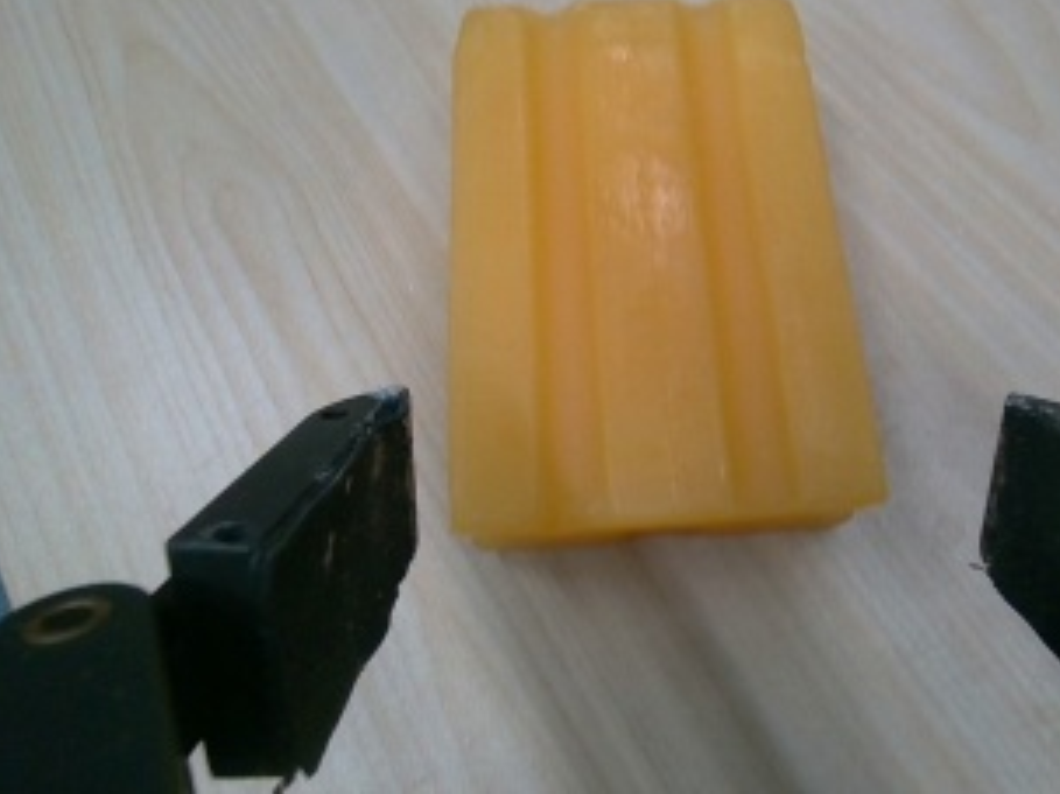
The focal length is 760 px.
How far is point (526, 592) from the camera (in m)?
0.148
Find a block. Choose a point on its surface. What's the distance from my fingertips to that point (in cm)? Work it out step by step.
Where the fingertips would meet: at (685, 418), depth ~ 11.2 cm
Block: at (655, 271), depth ~ 13.6 cm
Forward = object depth - fingertip depth = 13.6 - 11.2 = 2.4 cm
Right of the fingertips ~ -0.3 cm
Down from the fingertips ~ -2.5 cm
Distance = sqrt(forward**2 + right**2 + down**2) = sqrt(2.4**2 + (-0.3)**2 + (-2.5)**2) = 3.5 cm
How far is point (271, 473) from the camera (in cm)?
7.3
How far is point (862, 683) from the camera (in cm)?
14.1
